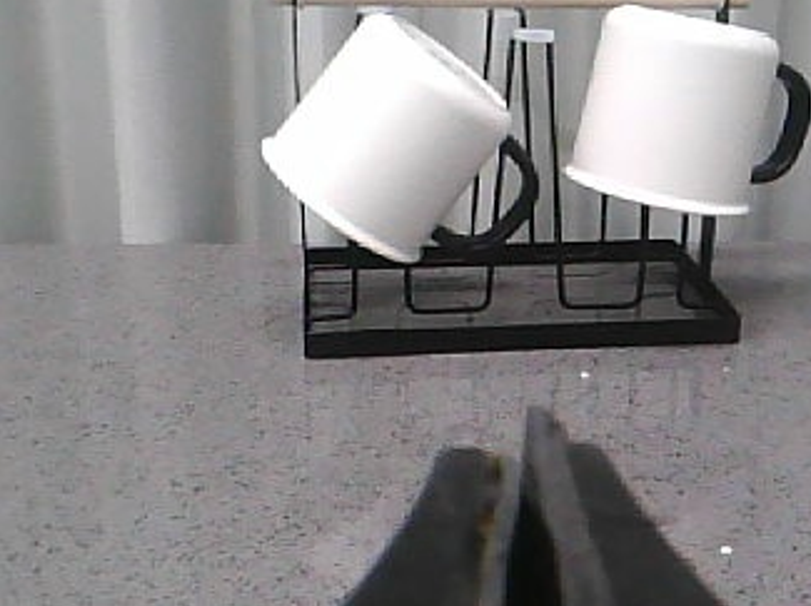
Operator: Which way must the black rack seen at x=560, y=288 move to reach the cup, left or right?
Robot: left
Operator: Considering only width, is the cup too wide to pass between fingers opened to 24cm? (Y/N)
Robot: N.
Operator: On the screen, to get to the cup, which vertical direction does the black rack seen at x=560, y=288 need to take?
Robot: up
